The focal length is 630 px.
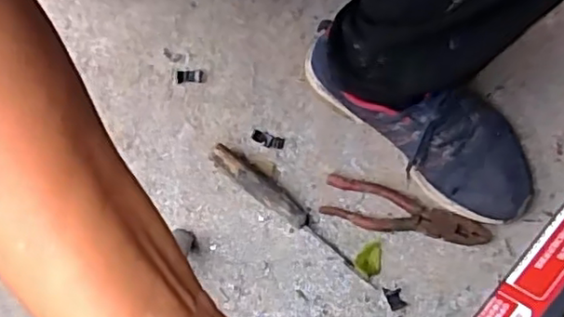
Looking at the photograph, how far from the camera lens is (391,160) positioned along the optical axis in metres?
0.694

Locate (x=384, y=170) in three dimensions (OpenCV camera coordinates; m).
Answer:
(0.113, 0.013, 0.690)

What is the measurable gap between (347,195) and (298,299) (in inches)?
4.83

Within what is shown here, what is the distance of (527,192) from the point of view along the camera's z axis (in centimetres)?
64.4

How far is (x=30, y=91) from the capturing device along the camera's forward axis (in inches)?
9.90

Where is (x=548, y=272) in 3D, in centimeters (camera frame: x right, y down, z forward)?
(12.0, 5.1, 28.0)

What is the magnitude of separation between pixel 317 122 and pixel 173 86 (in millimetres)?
173

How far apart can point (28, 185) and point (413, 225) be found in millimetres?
481

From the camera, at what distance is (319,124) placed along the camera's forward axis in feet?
2.319

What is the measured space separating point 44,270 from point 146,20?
1.904ft

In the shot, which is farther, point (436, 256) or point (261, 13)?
point (261, 13)

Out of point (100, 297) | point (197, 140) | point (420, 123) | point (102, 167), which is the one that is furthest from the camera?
point (197, 140)

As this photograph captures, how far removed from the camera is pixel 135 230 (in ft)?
0.851

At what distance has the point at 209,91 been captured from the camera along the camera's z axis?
0.727 meters

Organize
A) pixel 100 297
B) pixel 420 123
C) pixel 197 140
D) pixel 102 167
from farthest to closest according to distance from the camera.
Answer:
pixel 197 140
pixel 420 123
pixel 102 167
pixel 100 297

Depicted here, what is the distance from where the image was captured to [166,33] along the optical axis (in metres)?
0.758

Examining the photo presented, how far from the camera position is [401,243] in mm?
661

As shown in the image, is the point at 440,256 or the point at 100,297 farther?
the point at 440,256

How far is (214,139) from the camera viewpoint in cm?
70.9

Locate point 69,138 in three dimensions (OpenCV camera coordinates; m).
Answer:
(-0.086, -0.008, 0.256)

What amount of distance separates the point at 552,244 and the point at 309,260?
39.5cm

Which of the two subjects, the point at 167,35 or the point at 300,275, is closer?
the point at 300,275

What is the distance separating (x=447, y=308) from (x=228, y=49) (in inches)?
14.92
